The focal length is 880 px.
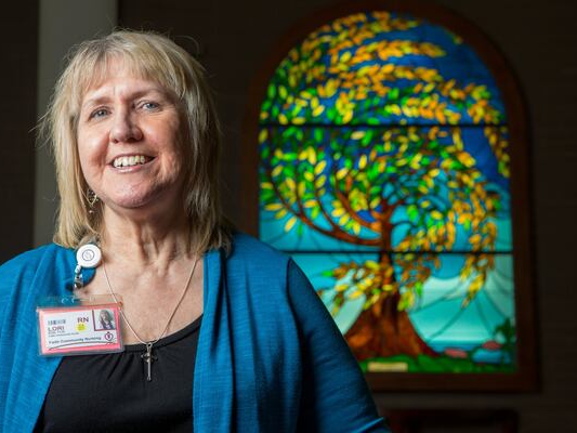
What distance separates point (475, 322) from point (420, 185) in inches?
34.4

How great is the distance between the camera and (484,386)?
511cm

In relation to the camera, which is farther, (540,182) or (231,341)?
(540,182)

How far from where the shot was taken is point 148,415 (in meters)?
1.31

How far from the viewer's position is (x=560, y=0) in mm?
5464

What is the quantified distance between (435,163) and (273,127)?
3.32ft

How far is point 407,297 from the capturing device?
523cm

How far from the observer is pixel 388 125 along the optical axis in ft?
17.7

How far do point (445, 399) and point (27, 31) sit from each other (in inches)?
130

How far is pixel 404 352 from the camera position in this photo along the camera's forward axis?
515 cm

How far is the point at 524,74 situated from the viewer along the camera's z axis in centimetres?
539

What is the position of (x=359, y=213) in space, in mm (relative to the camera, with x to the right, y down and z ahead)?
(429, -16, 5304)

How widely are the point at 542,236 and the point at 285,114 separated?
1.71m

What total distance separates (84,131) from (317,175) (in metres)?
3.90

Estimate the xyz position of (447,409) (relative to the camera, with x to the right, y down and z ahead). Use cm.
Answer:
(87, 106, 485)

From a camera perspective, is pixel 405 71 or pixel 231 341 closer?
pixel 231 341

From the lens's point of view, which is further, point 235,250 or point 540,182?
point 540,182

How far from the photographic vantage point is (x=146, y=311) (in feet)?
4.70

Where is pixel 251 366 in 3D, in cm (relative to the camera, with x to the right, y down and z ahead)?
(-6, 23, 137)

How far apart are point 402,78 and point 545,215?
3.93 ft

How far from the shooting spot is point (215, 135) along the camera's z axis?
157 cm
